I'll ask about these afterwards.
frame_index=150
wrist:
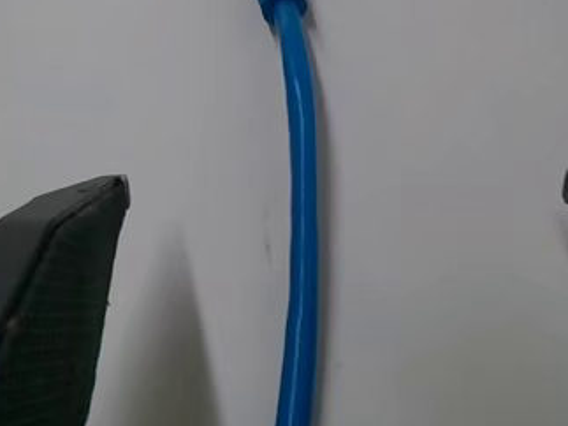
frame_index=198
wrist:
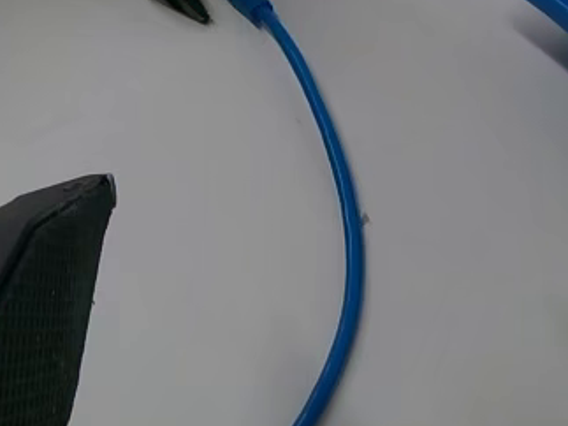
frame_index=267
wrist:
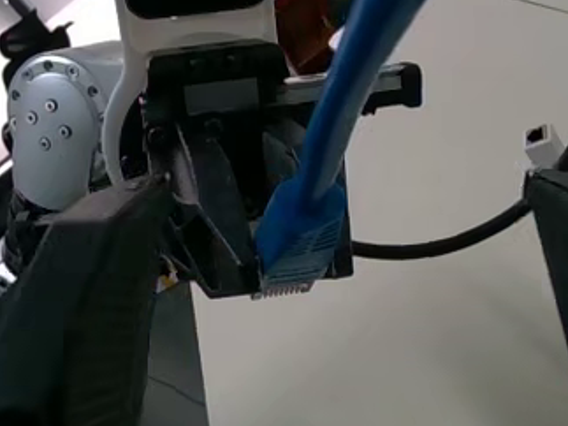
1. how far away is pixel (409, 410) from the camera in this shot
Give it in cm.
Pixel (409, 410) sits about 35.7 centimeters away.
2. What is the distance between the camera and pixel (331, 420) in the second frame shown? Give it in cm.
The depth is 19.0 centimeters.
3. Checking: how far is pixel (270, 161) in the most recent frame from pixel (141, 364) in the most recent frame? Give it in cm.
Just about 11.2 centimeters.
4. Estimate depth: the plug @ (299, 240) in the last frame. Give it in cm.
I'd say 12.2 centimeters.
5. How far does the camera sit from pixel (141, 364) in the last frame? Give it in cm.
About 8.5 centimeters from the camera.
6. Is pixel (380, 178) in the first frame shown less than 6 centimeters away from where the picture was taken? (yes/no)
no
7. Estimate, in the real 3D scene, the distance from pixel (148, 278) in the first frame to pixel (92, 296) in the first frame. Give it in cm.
About 3.4 centimeters.
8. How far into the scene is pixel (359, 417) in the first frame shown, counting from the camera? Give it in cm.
Close to 10.9 centimeters.
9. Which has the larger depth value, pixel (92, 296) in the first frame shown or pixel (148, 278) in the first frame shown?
Looks like pixel (148, 278) in the first frame shown.
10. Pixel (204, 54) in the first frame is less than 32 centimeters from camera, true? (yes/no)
yes
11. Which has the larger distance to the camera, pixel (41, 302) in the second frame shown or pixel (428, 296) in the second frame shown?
Pixel (428, 296) in the second frame shown is deeper.
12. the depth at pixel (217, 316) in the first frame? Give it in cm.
Somewhere near 11.7 centimeters.
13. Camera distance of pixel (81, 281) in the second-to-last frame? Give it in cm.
Roughly 8.8 centimeters.
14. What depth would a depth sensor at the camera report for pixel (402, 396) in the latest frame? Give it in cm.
36.5 centimeters, roughly.
